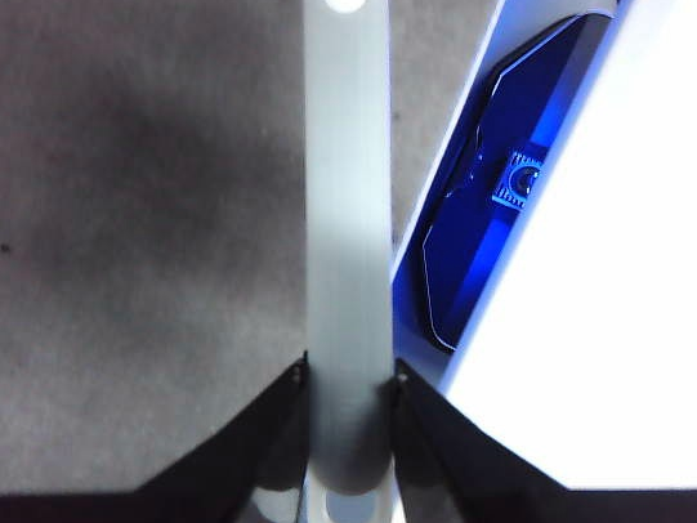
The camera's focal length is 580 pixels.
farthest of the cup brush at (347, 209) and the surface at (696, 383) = surface at (696, 383)
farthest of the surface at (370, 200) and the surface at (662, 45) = surface at (662, 45)
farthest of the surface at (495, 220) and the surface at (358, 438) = surface at (495, 220)
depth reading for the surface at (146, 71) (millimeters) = 239
